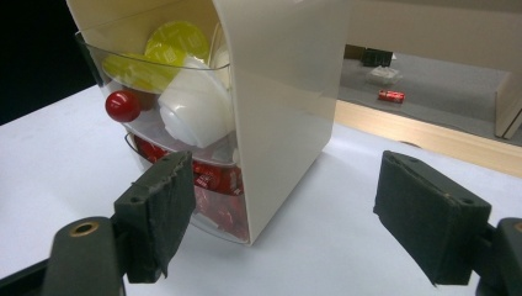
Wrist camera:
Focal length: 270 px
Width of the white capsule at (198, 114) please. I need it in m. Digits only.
0.038
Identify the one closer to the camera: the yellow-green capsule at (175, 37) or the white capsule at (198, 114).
white capsule
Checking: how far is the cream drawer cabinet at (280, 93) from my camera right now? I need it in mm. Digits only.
160
